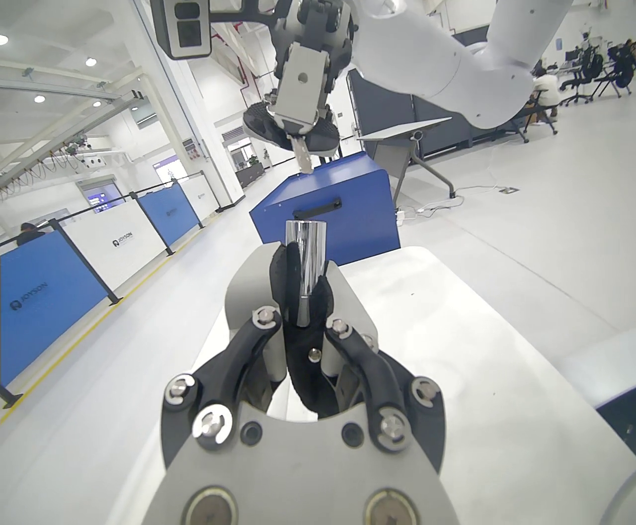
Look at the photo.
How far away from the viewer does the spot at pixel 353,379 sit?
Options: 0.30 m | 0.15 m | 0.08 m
0.08 m
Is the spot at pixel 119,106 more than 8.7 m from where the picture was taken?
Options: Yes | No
No
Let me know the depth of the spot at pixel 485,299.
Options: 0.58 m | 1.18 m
1.18 m
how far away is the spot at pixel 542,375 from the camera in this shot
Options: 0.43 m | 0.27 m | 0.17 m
0.27 m
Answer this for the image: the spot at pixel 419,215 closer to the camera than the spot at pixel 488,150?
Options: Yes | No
Yes
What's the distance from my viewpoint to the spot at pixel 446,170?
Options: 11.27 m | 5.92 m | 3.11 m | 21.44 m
3.11 m
